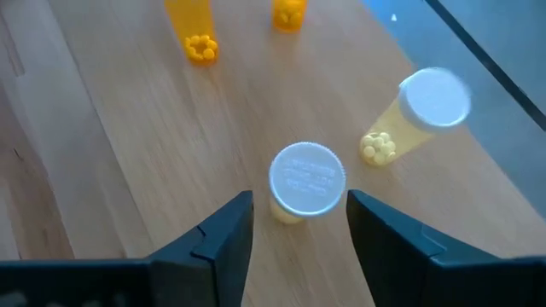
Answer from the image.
Q1. How should I move — left/right, up/down — so the gripper aims at the yellow bottle at (304, 182)? Answer in a sentence.
A1. Aligning the claw with the yellow bottle at (304, 182) in the tool frame takes 0.1 inches to the left and 0.5 inches up.

Q2. Guess how far the yellow bottle at (304, 182) is from the lens. Answer in a sentence.
A2. The distance from the camera to the yellow bottle at (304, 182) is 3.8 inches.

